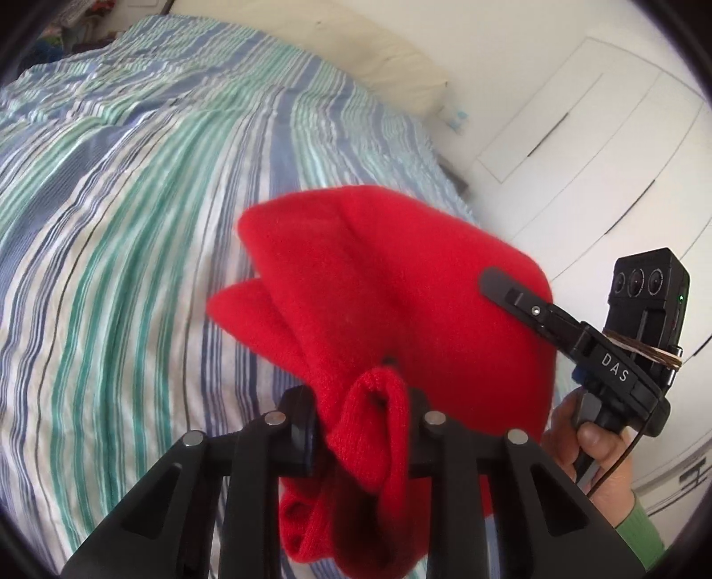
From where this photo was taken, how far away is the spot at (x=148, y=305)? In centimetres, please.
The camera is 17.2 cm from the spot at (x=148, y=305).
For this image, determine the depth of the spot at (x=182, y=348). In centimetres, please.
17.4 cm or so.
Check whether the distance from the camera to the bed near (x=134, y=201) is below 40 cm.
Yes
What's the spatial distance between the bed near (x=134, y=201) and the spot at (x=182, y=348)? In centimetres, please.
About 17.9 cm, straight-line.
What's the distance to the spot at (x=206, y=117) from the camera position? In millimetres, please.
Looks like 380 mm.
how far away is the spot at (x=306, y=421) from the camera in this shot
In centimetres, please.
Roughly 7.8 cm from the viewpoint.
